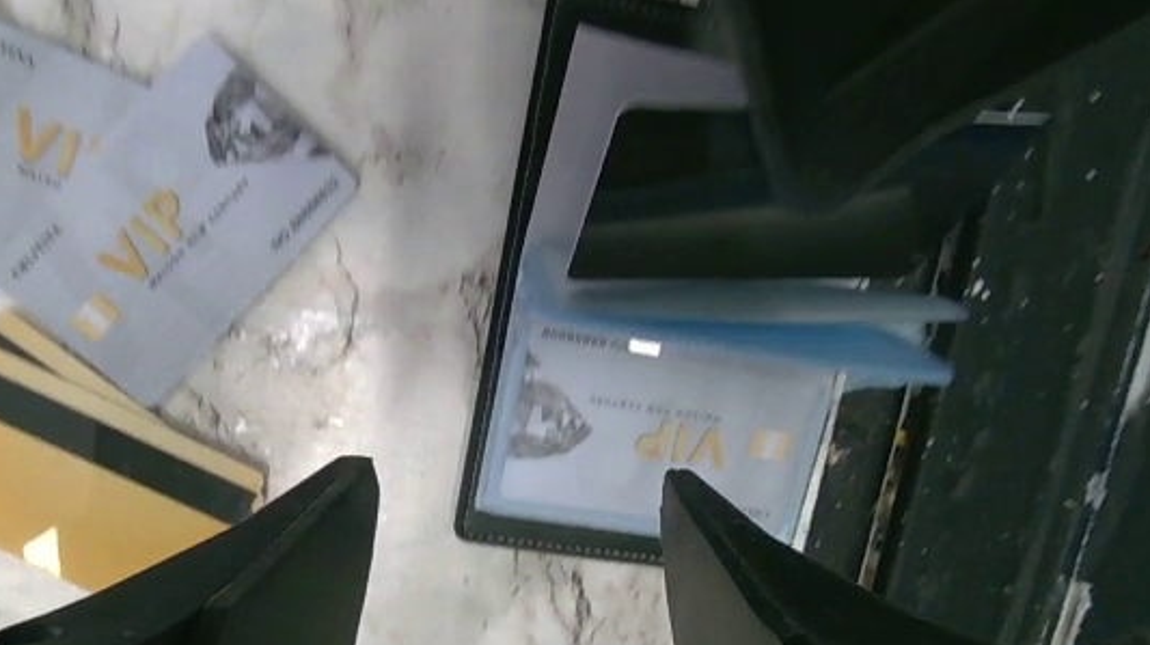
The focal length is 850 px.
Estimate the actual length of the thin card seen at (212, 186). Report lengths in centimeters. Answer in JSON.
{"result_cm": 8.7}
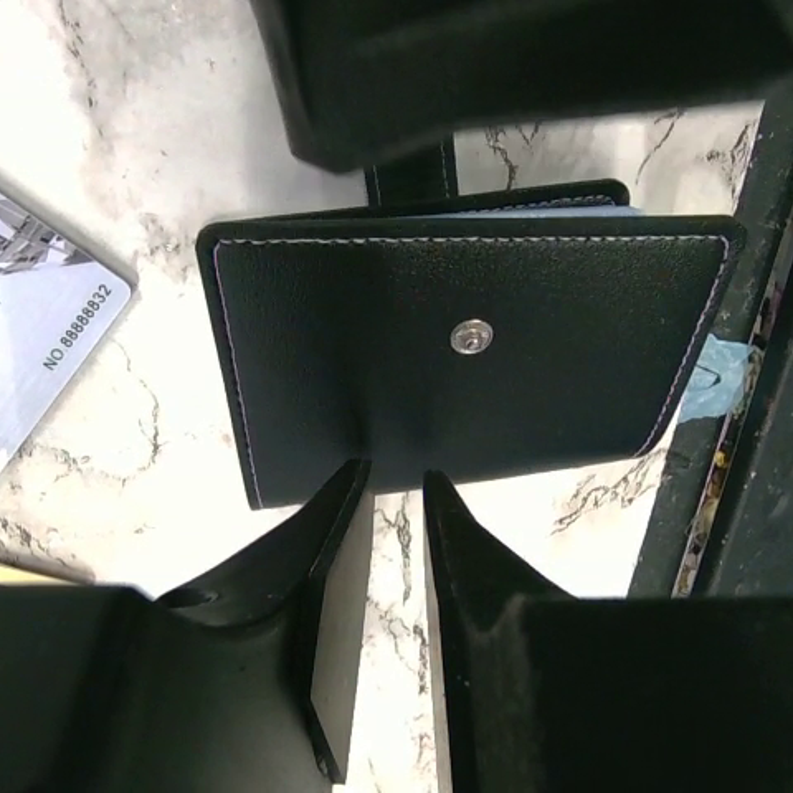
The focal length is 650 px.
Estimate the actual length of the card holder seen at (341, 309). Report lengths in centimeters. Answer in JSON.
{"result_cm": 10.4}
